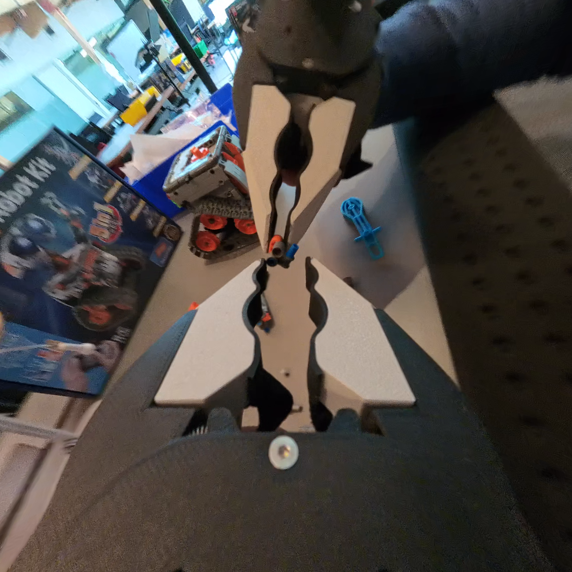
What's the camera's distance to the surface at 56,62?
461.8 centimetres.
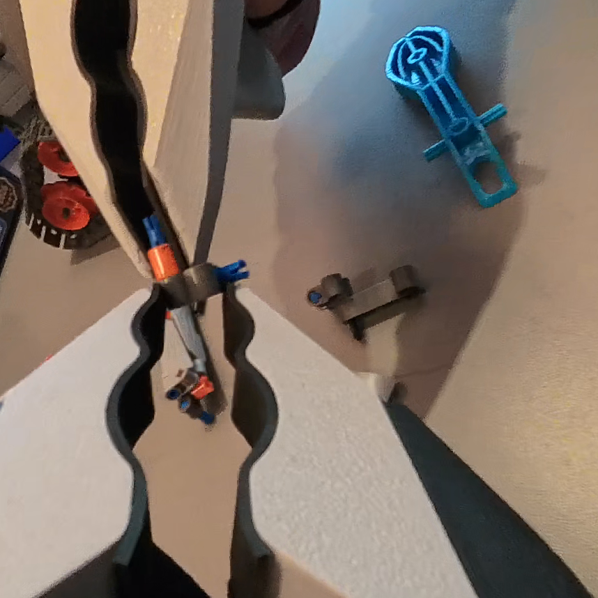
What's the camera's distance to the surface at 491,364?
18.8 centimetres.
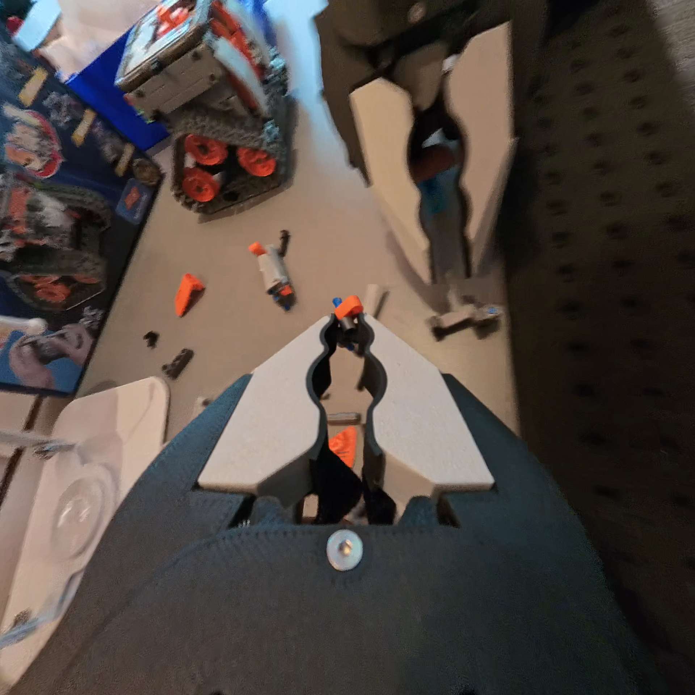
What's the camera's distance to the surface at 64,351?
31.8 centimetres.
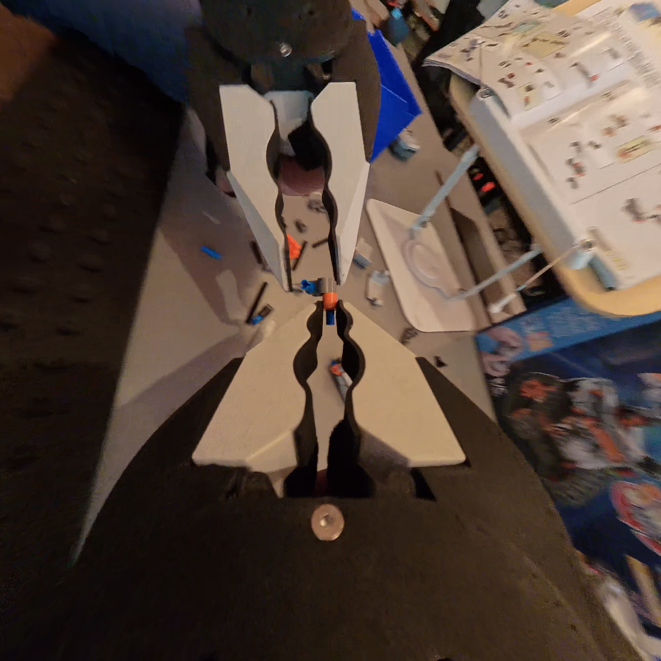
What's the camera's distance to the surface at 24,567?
11.5 centimetres.
